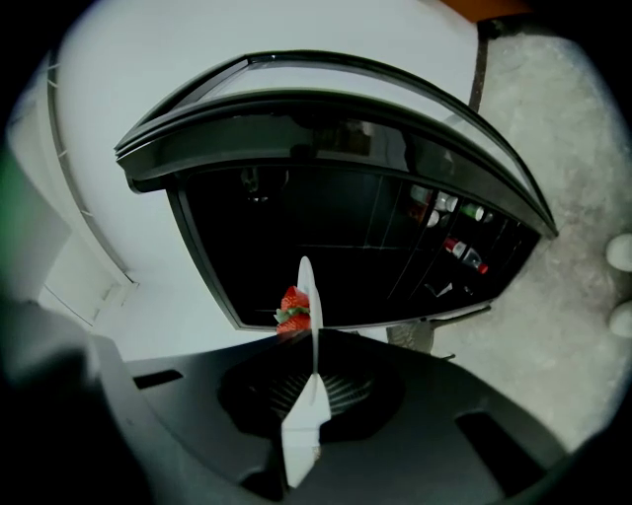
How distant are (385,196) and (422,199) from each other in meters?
0.12

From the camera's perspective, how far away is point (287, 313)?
13.9cm

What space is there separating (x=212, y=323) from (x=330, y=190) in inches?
41.70

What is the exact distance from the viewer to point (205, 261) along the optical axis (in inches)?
7.65

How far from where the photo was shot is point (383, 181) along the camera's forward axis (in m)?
0.40

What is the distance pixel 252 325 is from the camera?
0.30m

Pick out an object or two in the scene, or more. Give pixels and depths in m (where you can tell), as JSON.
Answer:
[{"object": "fridge", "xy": [276, 197]}, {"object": "plate", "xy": [307, 296]}, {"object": "strawberries", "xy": [292, 308], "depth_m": 0.134}]

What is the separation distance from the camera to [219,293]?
0.24 metres

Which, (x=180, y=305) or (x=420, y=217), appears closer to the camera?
(x=420, y=217)

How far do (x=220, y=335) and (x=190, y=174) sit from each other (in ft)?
3.32

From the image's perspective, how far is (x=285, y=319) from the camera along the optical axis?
5.37 inches

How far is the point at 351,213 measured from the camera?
1.512ft

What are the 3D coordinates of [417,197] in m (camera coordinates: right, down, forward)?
(0.325, -0.177, 0.411)

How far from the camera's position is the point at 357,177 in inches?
15.55

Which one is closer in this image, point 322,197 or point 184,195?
point 184,195

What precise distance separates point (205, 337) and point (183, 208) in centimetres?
101.0

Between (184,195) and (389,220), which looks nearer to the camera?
(184,195)

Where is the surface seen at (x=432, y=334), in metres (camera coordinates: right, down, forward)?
(0.451, 0.321, 0.451)
